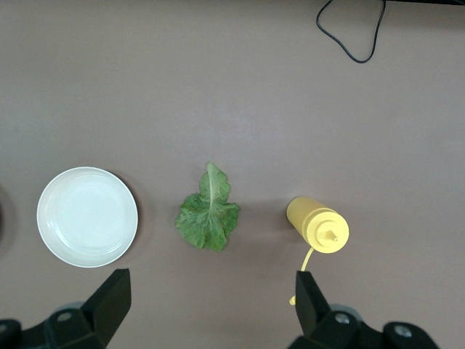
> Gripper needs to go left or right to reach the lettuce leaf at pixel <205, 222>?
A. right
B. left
B.
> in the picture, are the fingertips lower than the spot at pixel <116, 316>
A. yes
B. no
B.
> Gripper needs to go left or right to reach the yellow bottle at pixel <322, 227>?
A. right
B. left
A.
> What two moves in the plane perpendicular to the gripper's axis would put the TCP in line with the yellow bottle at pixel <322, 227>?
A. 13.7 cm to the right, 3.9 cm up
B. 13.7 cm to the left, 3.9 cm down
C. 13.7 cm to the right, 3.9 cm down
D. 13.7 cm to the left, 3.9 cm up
C.
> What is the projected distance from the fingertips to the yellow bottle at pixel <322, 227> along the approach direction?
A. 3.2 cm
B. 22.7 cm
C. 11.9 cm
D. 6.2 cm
B.
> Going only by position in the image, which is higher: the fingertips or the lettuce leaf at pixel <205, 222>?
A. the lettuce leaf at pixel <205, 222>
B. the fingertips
A.
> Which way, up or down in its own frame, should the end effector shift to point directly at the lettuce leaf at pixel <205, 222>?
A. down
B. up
A.
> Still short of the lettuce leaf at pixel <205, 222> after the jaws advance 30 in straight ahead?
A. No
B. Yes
A.
